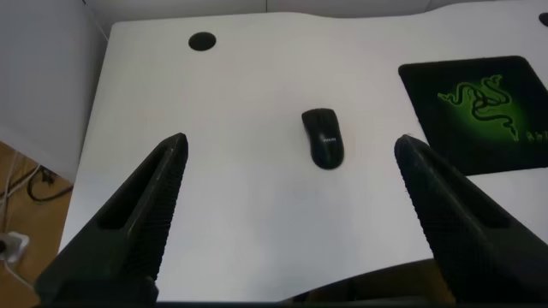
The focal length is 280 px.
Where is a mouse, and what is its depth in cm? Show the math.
Location: (320, 121)
Opposite edges: (317, 109), (332, 169)
Apparent span = sqrt((332 - 317)^2 + (169 - 109)^2) = 62 px
Actual span: about 10.6 cm
Depth = focal length * actual span / apparent span = 280 * 10.6 / 62 = 47.9 cm
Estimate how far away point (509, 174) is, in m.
0.46
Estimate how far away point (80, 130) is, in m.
0.48
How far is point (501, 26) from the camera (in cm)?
62.0
